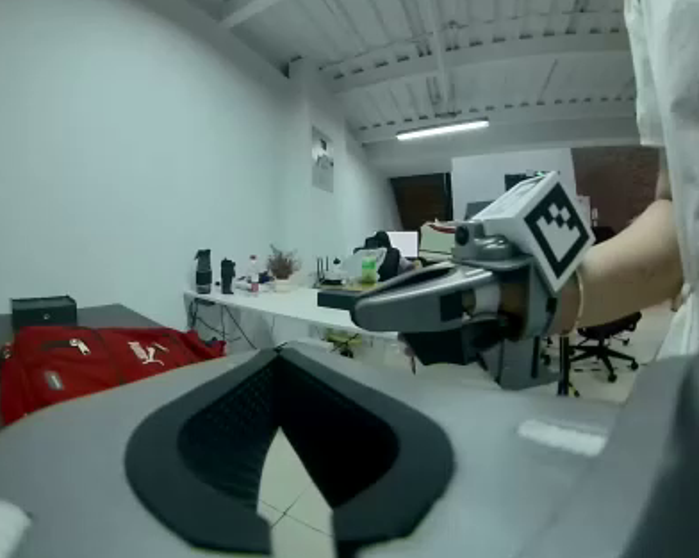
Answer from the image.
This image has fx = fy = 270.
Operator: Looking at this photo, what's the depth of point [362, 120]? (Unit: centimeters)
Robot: about 383.8 centimeters
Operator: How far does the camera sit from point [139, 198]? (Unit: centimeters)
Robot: about 102.9 centimeters
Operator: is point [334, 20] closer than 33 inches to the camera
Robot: no
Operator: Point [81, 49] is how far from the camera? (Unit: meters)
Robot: about 0.529 meters
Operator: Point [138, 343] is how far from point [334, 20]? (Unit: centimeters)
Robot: about 264.1 centimeters
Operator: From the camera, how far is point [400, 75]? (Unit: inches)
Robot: about 95.3 inches
